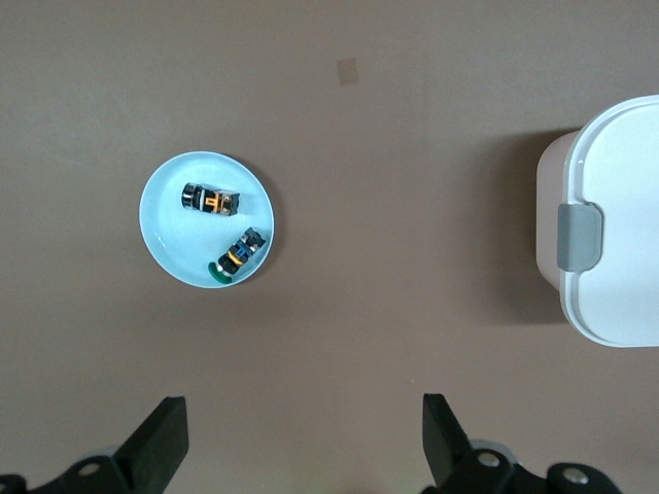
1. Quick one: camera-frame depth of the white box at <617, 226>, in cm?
about 36.3 centimeters
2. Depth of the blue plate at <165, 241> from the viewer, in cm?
about 56.3 centimeters
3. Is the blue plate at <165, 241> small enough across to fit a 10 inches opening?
yes
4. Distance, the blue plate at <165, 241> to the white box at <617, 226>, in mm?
about 537 millimeters
